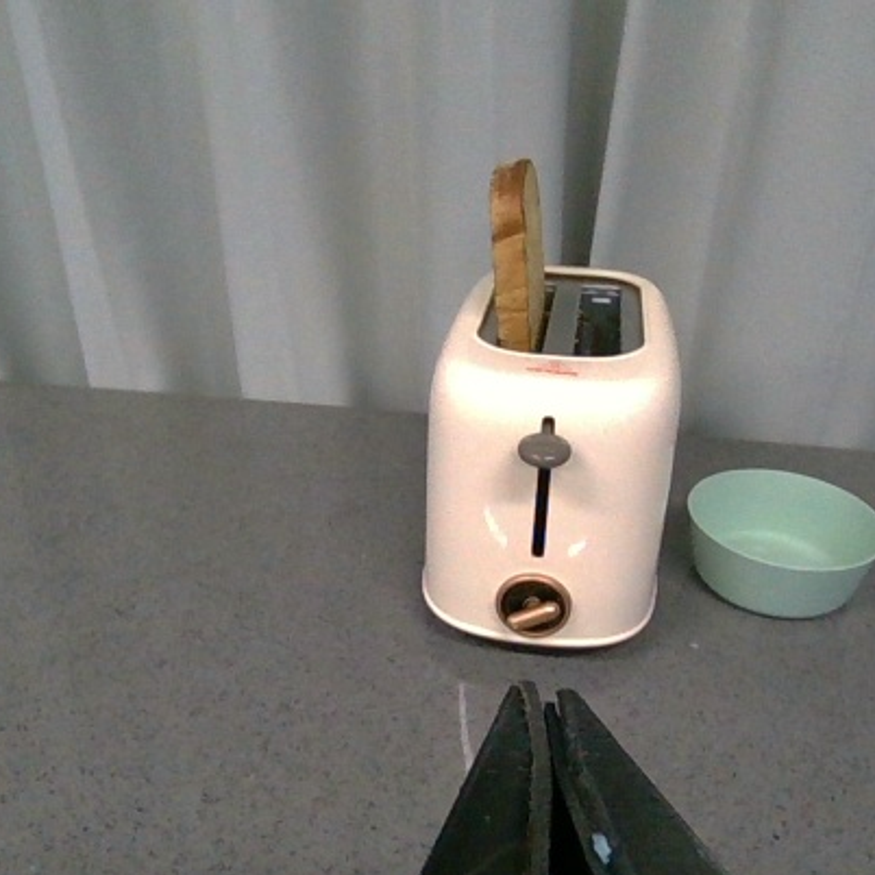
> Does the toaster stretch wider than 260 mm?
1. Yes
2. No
2.
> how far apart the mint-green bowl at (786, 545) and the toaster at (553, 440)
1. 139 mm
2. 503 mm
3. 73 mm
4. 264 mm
4.
